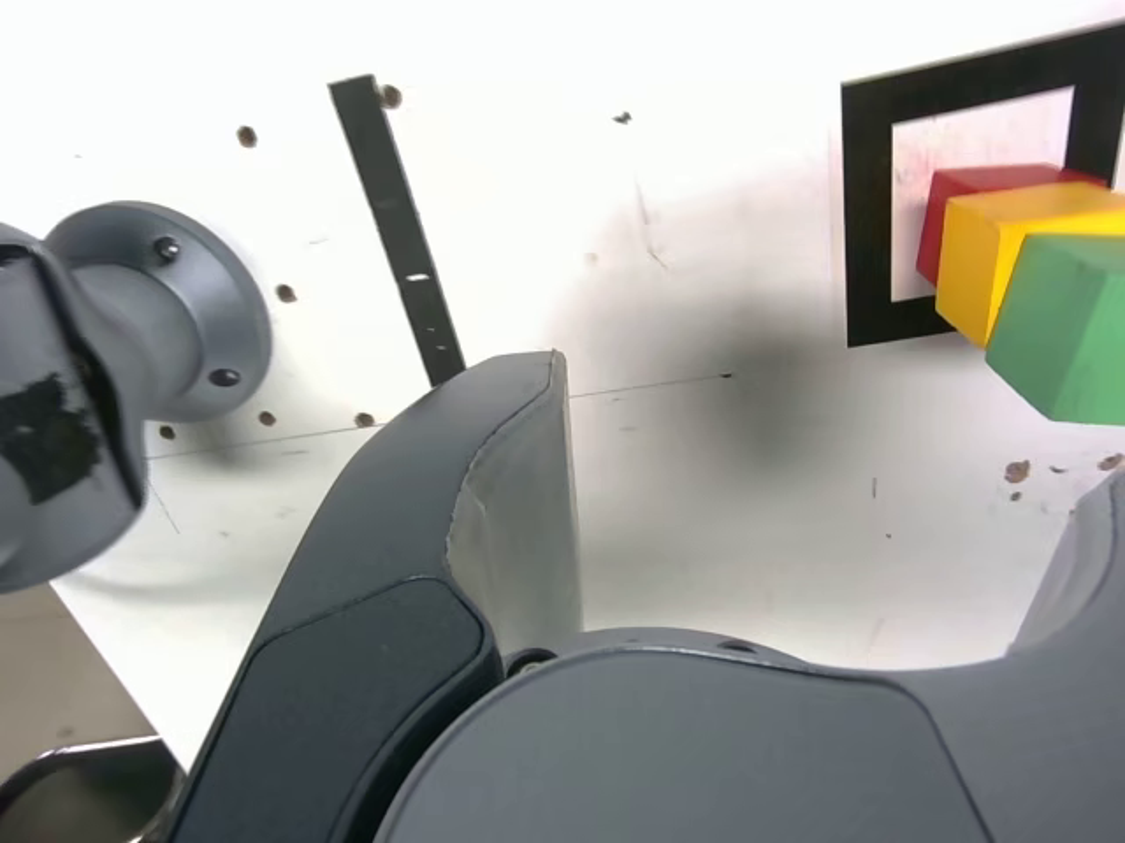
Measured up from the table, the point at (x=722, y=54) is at 0.0 centimeters.
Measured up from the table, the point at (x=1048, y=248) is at 9.0 centimeters.
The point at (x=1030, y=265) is 8.6 centimeters above the table.
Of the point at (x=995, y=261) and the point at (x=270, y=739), the point at (x=270, y=739) is higher.
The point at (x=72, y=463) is 10.9 centimeters above the table.
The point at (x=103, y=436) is 9.3 centimeters above the table.
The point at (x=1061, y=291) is 10.2 centimeters above the table.
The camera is 28.8 centimeters above the table.
